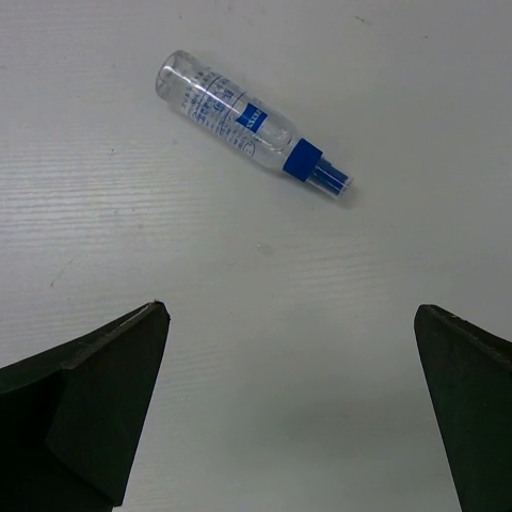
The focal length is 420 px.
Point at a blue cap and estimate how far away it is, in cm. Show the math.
Position in the image: (307, 164)
Endpoints: (291, 153), (345, 188)
Size in pixels = √((345 − 291)² + (188 − 153)²) = 64 px
True size ≈ 3.8 cm
Depth = focal length × true size ÷ size in pixels = 420 × 3.8 ÷ 64 = 24.9 cm
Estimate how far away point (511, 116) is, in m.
0.29
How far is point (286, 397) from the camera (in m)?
0.26
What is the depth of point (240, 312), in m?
0.26
